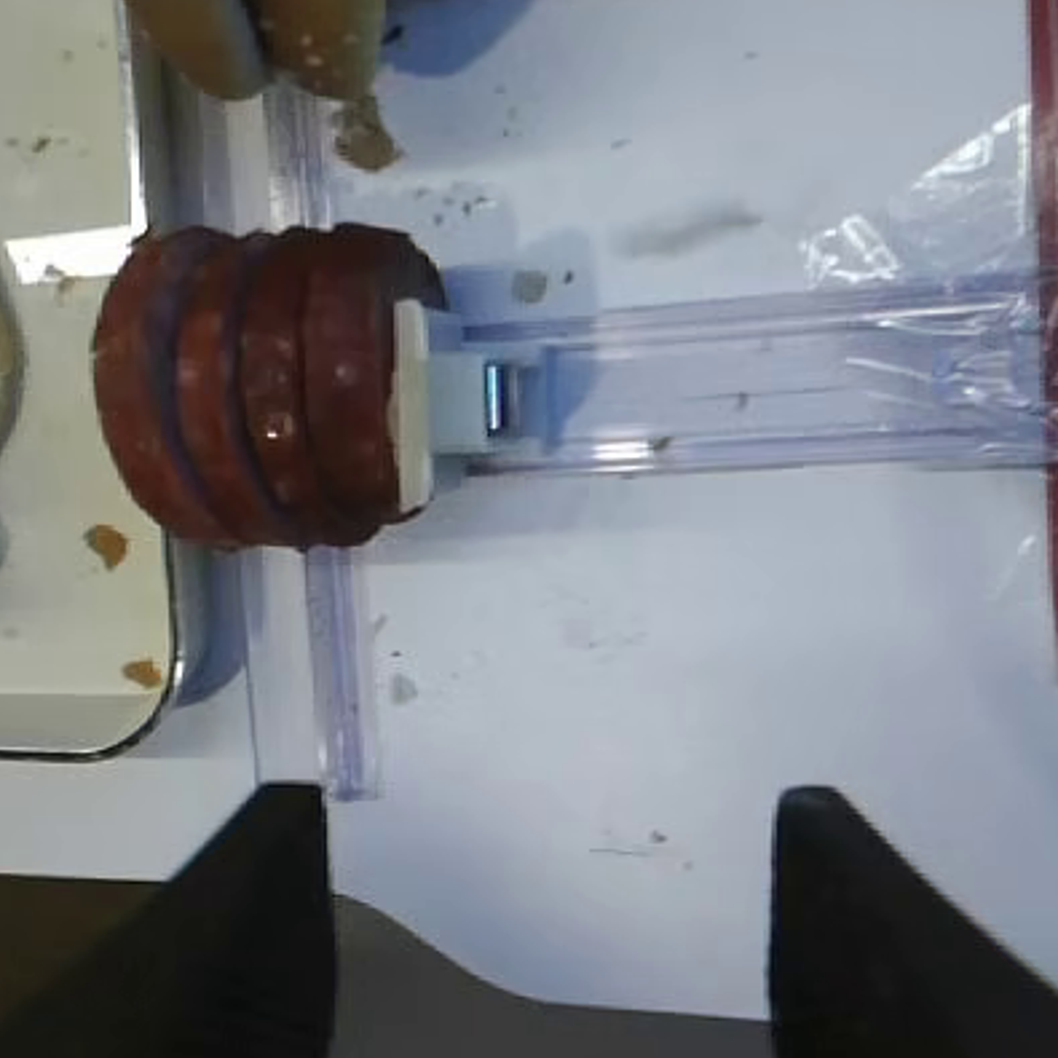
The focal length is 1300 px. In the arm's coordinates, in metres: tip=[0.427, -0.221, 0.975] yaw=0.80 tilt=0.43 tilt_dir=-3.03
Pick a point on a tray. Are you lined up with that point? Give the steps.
Tray: at (14, 84)
Where the gripper would land: (801, 561)
Error right in the picture ~ -0.194 m
Error up in the picture ~ 0.107 m
Picture right, in the arm's axes = (cos(yaw), sin(yaw)) = (cos(0.80), sin(0.80)) = (0.697, 0.717)
Picture up, in the arm's axes = (-sin(yaw), cos(yaw)) = (-0.717, 0.697)
Move = error right * picture right + error up * picture up = -0.194 * (0.697, 0.717) + 0.107 * (-0.717, 0.697) = (-0.212, -0.065) m
Target = tip + move = (0.427, -0.221) + (-0.212, -0.065) = (0.215, -0.286) m
Distance to move = sqrt((-0.212)**2 + (-0.065)**2) = 0.222 m
Lined up (within 0.02 m)? 0.222 >= 0.02, so no
